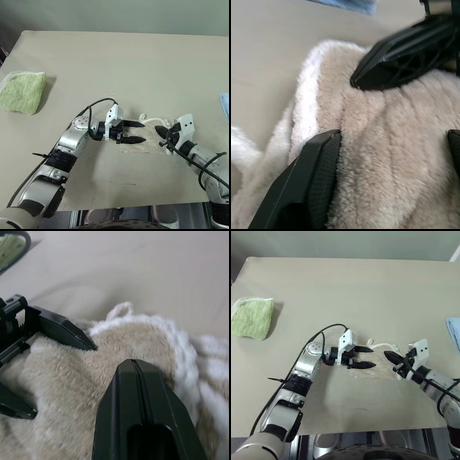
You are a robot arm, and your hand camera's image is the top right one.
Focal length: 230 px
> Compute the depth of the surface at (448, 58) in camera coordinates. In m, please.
0.141
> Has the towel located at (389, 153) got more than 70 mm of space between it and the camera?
yes
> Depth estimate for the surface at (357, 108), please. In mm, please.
114
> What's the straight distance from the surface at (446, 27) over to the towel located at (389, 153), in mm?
92
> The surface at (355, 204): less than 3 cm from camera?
no
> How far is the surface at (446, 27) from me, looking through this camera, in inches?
5.1
